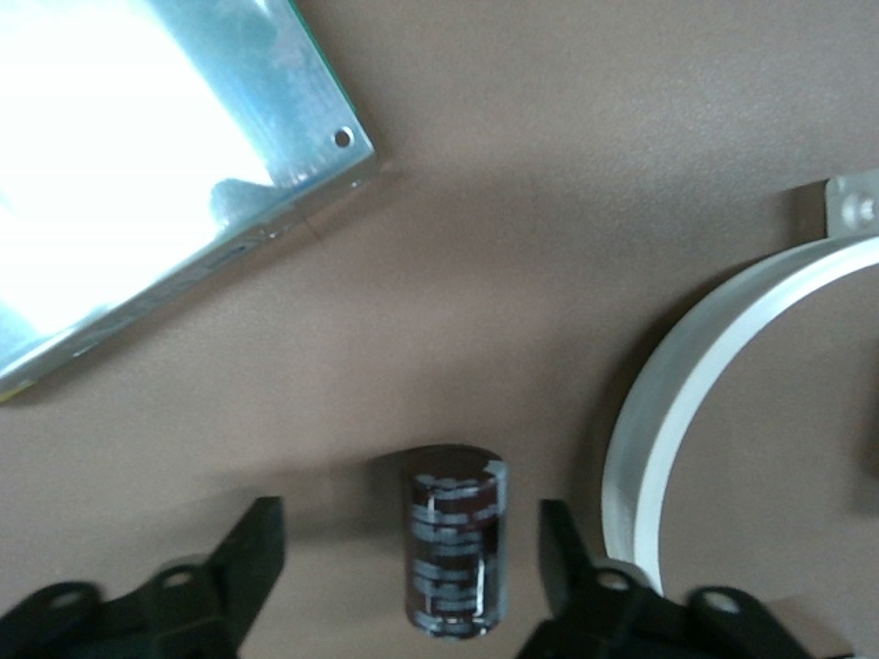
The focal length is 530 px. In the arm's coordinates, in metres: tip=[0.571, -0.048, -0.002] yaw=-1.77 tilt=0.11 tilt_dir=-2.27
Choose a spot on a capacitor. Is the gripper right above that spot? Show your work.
Capacitor: pixel (453, 481)
Spot straight below the gripper: (410, 536)
Error right in the image ≈ 0.012 m
Error up in the image ≈ 0.028 m
Image right, in the arm's axes = (cos(yaw), sin(yaw)) = (cos(-1.77), sin(-1.77)) = (-0.198, -0.980)
Image up, in the arm's axes = (-sin(yaw), cos(yaw)) = (0.980, -0.198)
Move = error right * image right + error up * image up = 0.012 * (-0.198, -0.980) + 0.028 * (0.980, -0.198) = (0.025, -0.017) m
Goal = tip + move = (0.571, -0.048) + (0.025, -0.017) = (0.596, -0.065) m
Length of the move = sqrt(0.025^2 + (-0.017)^2) = 0.030 m
Lined up (within 0.02 m)? 0.030 >= 0.02, so no
